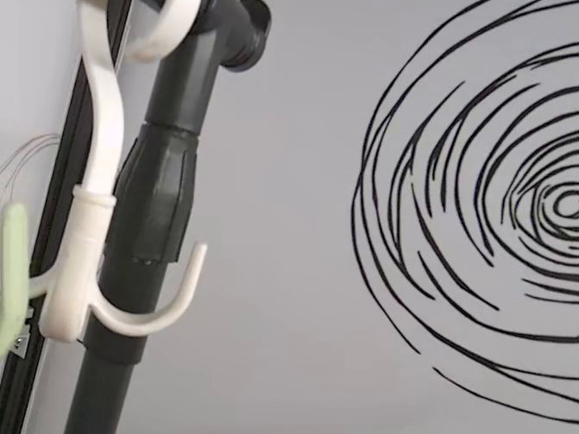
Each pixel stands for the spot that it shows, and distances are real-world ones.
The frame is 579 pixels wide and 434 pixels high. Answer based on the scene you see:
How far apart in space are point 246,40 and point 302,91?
0.326 meters

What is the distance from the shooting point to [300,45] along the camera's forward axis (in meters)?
0.579

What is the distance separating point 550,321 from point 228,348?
254mm

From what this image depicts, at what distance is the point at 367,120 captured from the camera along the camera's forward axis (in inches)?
21.91

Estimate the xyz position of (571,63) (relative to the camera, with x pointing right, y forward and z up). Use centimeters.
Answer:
(19.0, 51.8, 10.5)

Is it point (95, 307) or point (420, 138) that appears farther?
point (420, 138)

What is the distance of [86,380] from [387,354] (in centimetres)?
34.7

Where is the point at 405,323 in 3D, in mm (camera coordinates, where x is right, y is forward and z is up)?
(86, 537, -84)

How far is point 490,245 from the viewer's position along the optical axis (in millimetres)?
524

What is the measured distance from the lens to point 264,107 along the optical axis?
586 millimetres

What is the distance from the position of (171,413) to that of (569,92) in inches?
16.69

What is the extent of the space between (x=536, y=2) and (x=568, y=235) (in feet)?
0.547

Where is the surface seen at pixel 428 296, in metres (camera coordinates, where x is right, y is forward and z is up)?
(0.102, 0.533, -0.061)

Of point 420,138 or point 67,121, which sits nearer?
point 420,138

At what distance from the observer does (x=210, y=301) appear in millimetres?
589

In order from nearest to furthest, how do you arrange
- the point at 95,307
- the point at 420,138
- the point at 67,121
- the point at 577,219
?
the point at 95,307, the point at 577,219, the point at 420,138, the point at 67,121

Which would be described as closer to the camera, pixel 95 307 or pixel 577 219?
pixel 95 307

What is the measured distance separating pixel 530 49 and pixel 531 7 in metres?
0.030

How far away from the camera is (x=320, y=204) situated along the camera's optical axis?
563 mm

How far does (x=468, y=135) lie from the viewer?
1.750 ft

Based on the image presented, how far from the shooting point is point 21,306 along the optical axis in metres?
0.132

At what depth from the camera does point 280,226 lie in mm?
574

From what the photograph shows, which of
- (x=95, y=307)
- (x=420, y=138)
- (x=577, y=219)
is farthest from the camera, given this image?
(x=420, y=138)
